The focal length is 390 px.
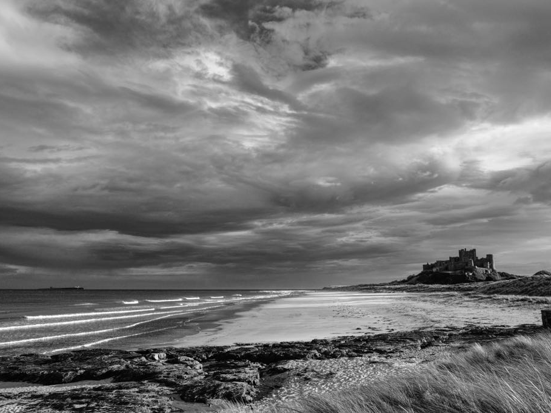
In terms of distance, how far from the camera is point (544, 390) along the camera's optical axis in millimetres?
4846

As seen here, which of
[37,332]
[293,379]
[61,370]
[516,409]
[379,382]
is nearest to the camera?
[516,409]

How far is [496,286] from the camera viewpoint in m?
52.4

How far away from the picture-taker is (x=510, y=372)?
22.0 ft

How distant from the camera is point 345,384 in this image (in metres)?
8.04

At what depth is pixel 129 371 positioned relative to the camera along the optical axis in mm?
9841

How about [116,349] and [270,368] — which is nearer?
[270,368]

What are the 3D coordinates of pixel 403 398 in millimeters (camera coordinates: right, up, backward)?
(1779, -2670, -5347)

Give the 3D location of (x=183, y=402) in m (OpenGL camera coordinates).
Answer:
(-1.78, -3.80, -7.50)

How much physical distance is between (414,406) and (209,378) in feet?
17.5

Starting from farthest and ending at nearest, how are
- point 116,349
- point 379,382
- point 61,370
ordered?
1. point 116,349
2. point 61,370
3. point 379,382

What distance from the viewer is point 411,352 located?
11.4 meters

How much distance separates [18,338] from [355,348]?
18.4 meters

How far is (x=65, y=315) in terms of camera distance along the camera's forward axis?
37.1 metres

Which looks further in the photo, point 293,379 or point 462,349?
point 462,349

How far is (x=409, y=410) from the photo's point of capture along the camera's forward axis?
477cm

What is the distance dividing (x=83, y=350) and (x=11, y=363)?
252 cm

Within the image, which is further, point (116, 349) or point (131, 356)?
point (116, 349)

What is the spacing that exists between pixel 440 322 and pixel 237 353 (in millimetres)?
13223

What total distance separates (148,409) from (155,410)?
0.13 metres

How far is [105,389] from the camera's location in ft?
27.6

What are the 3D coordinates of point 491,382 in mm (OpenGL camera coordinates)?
(3122, -2543, -5536)

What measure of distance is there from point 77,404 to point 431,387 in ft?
21.2
